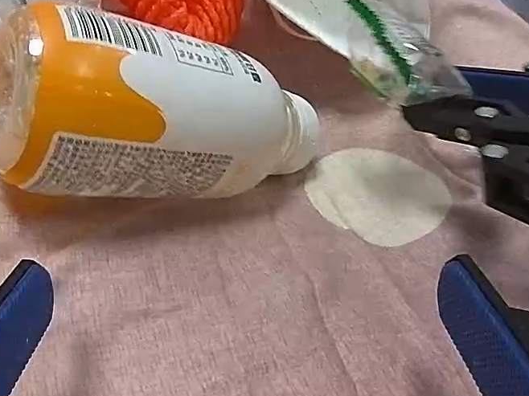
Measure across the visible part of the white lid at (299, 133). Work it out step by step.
Real size: about 3.3 cm
Endpoints: (294, 172), (304, 99)
Size in the image = sqrt((304 - 294)^2 + (172 - 99)^2) = 74 px
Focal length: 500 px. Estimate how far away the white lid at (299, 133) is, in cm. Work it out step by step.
Depth = focal length * real size / size in the image = 500 * 3.3 / 74 = 22.3 cm
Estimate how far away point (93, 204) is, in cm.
16.8
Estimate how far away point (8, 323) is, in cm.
8.8
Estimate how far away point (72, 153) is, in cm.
13.3
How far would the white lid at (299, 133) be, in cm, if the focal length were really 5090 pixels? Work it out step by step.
Depth = focal length * real size / size in the image = 5090 * 3.3 / 74 = 227.0 cm
